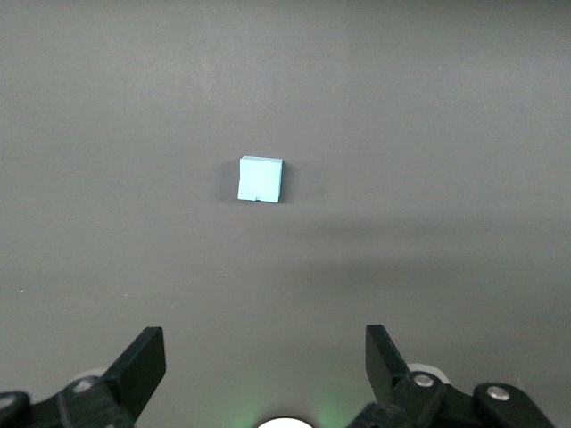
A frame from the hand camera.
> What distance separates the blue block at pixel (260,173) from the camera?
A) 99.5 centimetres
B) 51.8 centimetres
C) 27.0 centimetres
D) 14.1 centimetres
B
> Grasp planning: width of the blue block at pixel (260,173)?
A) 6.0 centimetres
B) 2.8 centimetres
A
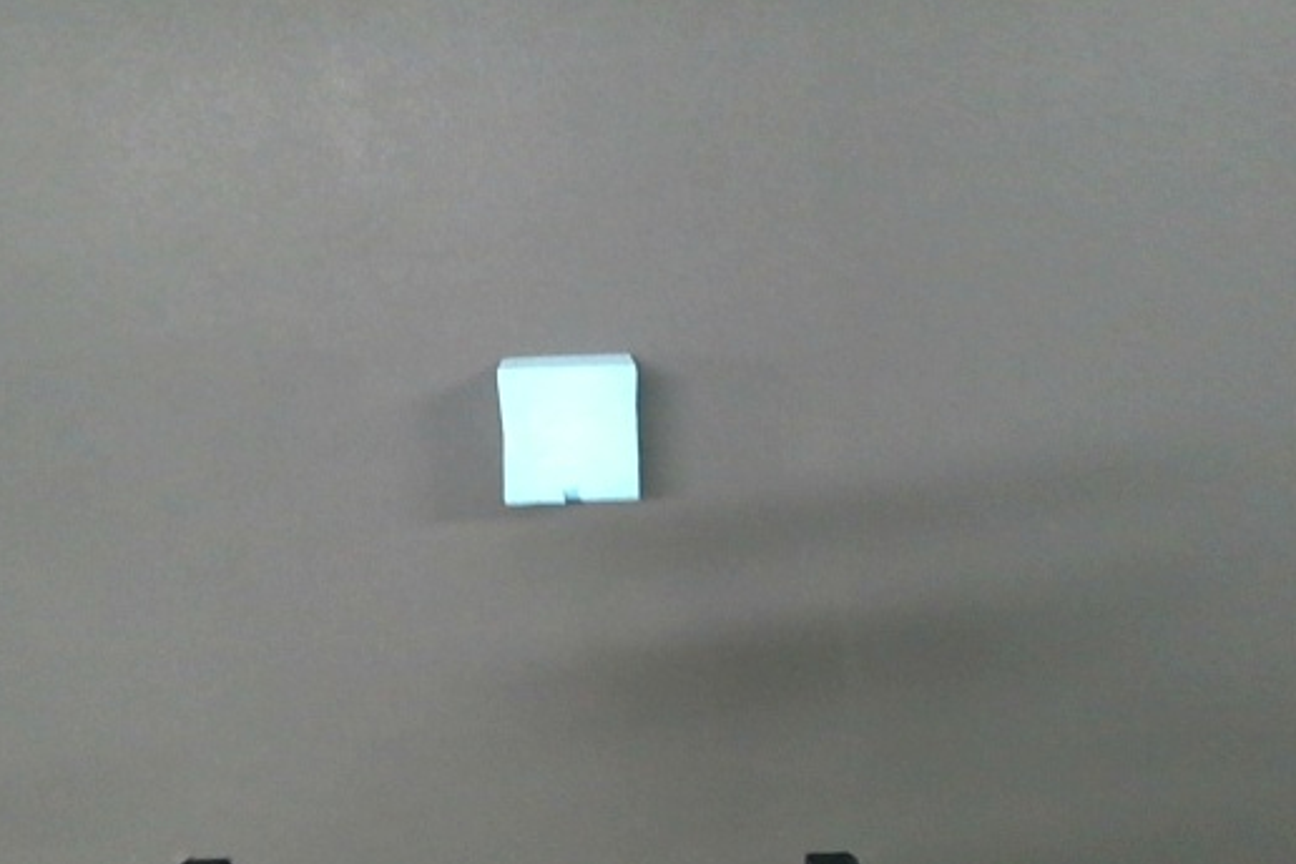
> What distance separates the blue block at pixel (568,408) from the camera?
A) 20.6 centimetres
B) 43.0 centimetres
B
